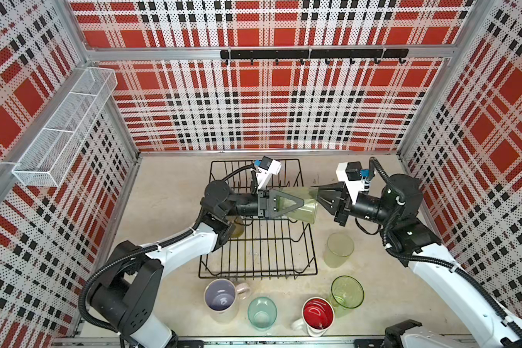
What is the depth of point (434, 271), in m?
0.50
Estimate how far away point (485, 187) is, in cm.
82.7
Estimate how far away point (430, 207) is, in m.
1.09
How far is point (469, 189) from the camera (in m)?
0.89
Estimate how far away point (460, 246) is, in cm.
93.6
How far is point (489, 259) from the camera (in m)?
0.81
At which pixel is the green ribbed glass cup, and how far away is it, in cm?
(310, 195), 68.2 cm
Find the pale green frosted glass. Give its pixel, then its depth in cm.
(335, 255), 82.9 cm
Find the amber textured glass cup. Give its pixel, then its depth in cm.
(238, 231), 94.1 cm
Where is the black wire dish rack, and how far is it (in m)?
(282, 246), 0.929 m
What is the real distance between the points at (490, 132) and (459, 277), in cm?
54.6
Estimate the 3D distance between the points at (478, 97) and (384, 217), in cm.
56.4
